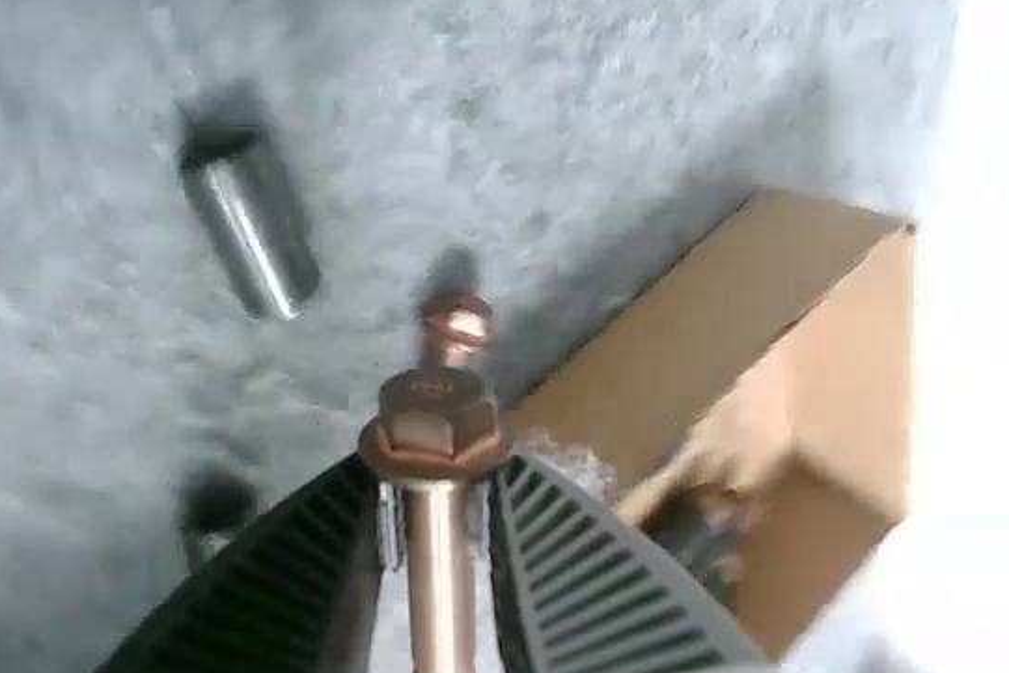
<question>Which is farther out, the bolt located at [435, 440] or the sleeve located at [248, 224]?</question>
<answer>The sleeve, by depth.</answer>
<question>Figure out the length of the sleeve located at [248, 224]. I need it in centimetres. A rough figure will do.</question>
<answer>About 5 cm.</answer>
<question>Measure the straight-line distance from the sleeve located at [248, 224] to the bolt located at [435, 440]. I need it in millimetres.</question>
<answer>The distance is about 76 mm.</answer>
